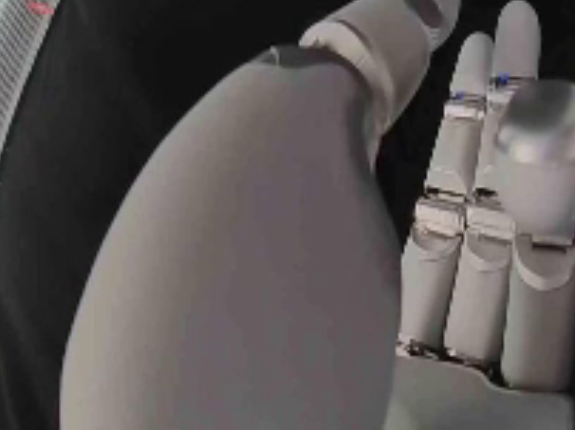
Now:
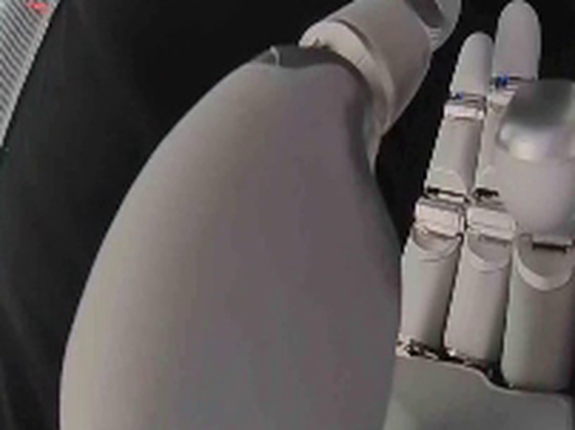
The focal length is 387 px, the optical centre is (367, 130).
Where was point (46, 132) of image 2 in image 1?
[48, 132]
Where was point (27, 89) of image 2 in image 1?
[27, 90]
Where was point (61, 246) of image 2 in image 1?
[62, 246]
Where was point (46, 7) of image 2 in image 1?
[47, 8]
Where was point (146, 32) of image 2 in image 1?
[147, 31]
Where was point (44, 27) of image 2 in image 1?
[44, 28]
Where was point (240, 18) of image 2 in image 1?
[241, 16]
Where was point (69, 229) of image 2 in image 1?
[71, 229]
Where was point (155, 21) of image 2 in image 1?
[155, 20]
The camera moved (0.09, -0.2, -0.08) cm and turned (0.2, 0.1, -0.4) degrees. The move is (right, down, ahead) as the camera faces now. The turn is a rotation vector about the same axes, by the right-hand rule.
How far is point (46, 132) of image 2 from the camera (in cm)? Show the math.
Same point in image 1: (48, 132)
Lens distortion: too large to triangulate
Depth by eye ~ 84.3 cm
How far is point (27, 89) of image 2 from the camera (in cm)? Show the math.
Same point in image 1: (27, 90)
Lens distortion: too large to triangulate
Depth by eye ~ 94.9 cm
